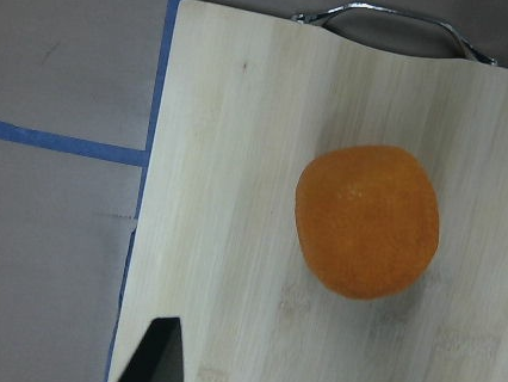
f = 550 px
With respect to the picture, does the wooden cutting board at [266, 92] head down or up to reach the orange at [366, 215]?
down
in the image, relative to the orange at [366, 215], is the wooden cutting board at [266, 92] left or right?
left
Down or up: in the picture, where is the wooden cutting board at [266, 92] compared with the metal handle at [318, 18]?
down
